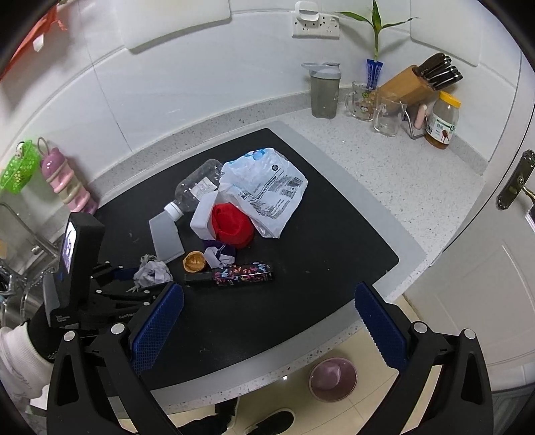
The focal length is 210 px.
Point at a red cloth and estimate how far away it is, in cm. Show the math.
Pixel: (233, 225)
Edges: (212, 212), (250, 241)
Size in the image = √((250 - 212)² + (241 - 212)²) = 48 px
True size ≈ 7.0 cm
Distance = focal length · true size / size in the image = 210 · 7.0 / 48 = 30.6 cm
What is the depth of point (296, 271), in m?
0.276
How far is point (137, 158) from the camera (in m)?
0.425
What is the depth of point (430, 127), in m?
0.410
